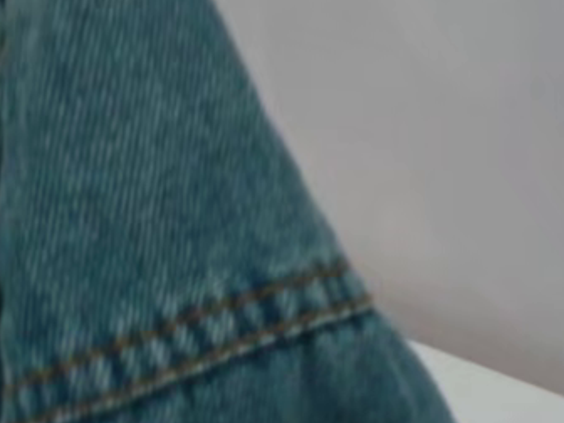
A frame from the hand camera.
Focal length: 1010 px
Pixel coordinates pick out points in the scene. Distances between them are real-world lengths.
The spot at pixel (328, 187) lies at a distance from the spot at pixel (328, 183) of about 0.002 m.
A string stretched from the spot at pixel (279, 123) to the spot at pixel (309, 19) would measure 0.066 m.
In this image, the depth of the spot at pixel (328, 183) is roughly 0.532 m.
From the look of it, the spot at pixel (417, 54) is 0.460 m from the camera.
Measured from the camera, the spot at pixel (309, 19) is 0.499 m away.
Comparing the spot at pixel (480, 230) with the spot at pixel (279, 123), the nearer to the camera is the spot at pixel (480, 230).
